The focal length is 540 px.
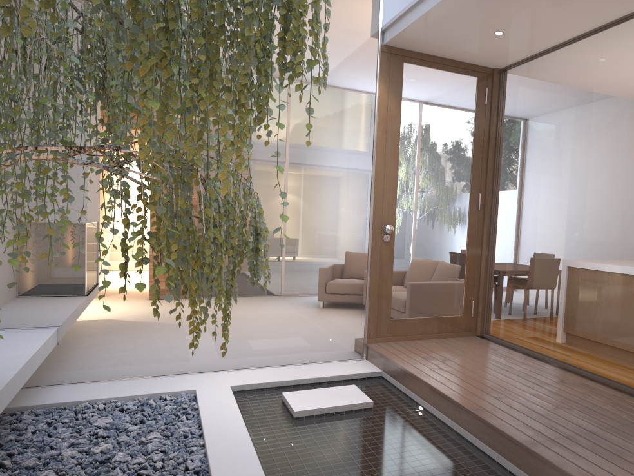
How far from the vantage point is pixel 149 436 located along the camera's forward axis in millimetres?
3195

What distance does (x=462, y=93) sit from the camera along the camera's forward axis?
15.5 feet

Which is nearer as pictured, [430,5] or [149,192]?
[430,5]

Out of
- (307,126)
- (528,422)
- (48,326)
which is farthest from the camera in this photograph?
(48,326)

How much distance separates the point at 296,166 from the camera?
4.43 m

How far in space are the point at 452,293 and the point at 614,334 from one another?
1757 mm

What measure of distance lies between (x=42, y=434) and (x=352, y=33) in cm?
333

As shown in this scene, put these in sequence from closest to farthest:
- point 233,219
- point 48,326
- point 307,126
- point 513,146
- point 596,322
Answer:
point 307,126 < point 233,219 < point 596,322 < point 48,326 < point 513,146

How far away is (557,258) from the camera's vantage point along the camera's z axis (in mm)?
3849

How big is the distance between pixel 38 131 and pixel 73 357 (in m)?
2.81

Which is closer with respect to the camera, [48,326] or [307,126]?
[307,126]

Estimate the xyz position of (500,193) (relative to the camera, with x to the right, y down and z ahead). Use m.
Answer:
(1.61, -0.41, 4.68)

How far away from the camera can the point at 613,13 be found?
3286 millimetres

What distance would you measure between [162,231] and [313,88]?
286cm

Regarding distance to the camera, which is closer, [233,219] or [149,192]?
[233,219]

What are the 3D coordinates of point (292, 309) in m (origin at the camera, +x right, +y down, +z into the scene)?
(-0.17, 0.56, 4.46)

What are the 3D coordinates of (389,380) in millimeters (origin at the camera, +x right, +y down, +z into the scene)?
(551, 1080, 4090)

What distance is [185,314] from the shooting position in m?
4.29

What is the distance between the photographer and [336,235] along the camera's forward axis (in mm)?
4517

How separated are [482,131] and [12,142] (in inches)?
155

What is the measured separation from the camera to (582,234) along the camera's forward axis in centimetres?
357

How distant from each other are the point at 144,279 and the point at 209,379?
2.72 feet

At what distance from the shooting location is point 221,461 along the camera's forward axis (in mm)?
2735
